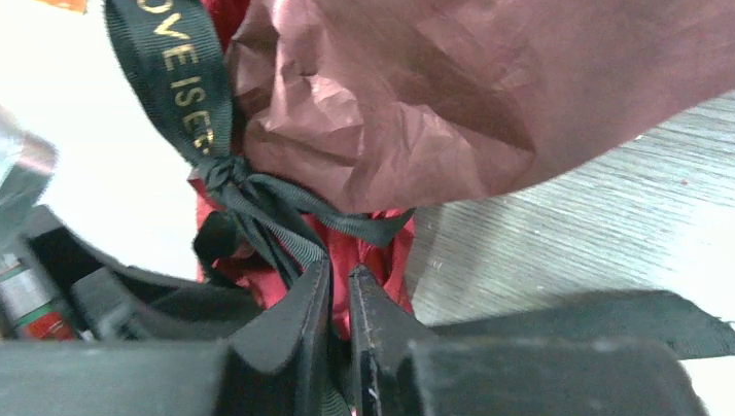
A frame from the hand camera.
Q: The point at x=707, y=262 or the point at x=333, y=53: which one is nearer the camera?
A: The point at x=333, y=53.
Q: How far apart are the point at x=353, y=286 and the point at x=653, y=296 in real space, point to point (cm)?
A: About 11.7 cm.
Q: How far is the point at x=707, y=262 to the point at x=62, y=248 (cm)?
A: About 22.3 cm.
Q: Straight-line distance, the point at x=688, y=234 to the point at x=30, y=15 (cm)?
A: About 44.4 cm.
